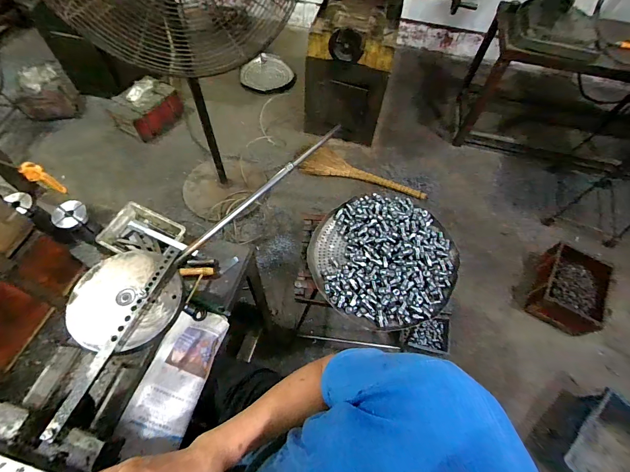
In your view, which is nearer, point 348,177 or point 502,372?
point 502,372

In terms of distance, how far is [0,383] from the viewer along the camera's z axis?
612 mm

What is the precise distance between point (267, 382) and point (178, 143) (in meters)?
1.761

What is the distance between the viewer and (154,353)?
0.635 m

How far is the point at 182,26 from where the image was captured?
0.957 m

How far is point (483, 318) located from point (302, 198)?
114.3 cm

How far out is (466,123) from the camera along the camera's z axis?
7.038 feet

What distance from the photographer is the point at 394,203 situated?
915 millimetres

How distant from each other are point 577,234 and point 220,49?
2064 mm

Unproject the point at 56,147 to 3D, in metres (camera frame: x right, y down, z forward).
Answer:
(-1.643, -0.565, 2.007)

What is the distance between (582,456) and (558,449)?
0.075 metres

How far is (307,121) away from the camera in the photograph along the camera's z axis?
2.038 m

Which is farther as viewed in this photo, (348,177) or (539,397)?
(348,177)

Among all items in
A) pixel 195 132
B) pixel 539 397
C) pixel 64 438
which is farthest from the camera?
pixel 195 132

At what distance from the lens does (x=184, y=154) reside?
6.483 ft

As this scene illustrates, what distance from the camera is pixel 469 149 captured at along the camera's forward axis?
2.056 meters

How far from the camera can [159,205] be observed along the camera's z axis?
5.934 ft

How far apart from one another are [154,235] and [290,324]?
85.9 cm

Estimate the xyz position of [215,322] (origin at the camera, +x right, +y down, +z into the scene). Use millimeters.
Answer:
(-217, 189, 689)

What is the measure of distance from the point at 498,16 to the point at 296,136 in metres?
1.351

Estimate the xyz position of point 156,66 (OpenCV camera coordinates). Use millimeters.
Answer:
(-506, -543, 1008)

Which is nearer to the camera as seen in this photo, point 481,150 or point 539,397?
point 539,397

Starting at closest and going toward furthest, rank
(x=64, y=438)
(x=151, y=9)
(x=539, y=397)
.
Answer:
(x=64, y=438)
(x=151, y=9)
(x=539, y=397)
